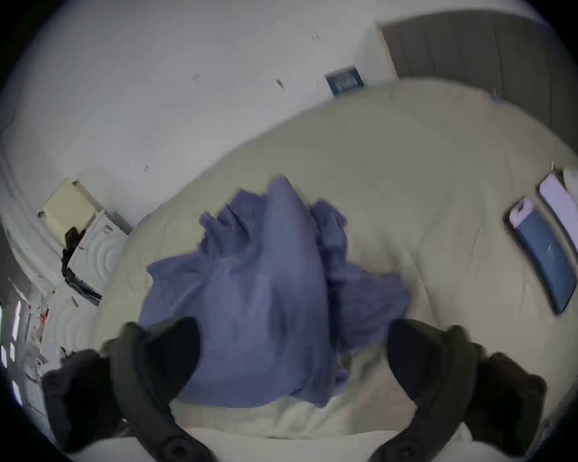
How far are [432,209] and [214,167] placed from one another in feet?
3.024

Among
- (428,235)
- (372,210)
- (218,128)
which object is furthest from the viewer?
(218,128)

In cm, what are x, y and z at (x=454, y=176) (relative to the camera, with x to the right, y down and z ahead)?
(23.6, -7.9, 18.4)

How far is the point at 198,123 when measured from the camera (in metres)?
0.808

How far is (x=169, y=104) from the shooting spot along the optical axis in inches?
27.34

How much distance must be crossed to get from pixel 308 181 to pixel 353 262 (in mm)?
192

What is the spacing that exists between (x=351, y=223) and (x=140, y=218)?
1.635 meters

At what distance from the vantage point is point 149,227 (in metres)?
0.832

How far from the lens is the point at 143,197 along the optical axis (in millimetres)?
1074

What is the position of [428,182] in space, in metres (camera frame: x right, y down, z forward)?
(0.196, -0.069, 0.203)

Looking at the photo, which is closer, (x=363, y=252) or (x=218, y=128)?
(x=363, y=252)

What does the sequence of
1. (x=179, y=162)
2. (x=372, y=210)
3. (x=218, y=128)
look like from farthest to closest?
(x=179, y=162) → (x=218, y=128) → (x=372, y=210)

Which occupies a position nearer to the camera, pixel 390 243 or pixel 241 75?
pixel 390 243

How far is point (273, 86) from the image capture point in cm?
72.6

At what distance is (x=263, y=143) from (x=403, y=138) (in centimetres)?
54.2

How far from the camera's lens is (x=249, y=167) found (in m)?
0.558

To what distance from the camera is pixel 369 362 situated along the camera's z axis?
0.420 ft

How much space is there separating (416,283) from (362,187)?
0.163m

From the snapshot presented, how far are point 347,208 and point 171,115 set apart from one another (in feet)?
3.485

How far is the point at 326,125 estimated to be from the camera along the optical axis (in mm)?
485

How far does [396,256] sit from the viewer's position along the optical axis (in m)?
0.177

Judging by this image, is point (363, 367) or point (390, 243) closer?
point (363, 367)

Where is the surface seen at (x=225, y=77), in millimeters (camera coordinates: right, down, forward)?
(-321, -753, 660)
